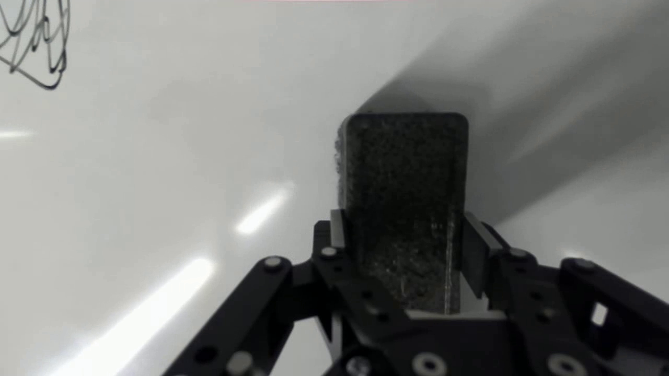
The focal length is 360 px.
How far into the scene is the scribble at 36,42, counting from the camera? About 18.7 centimeters
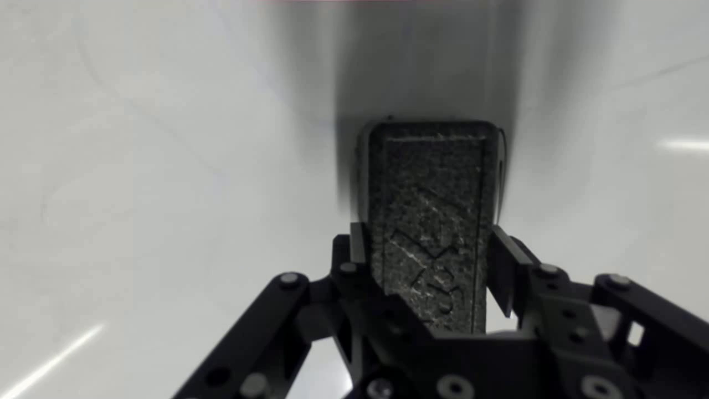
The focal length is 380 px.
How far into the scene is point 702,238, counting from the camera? About 17.7 centimeters
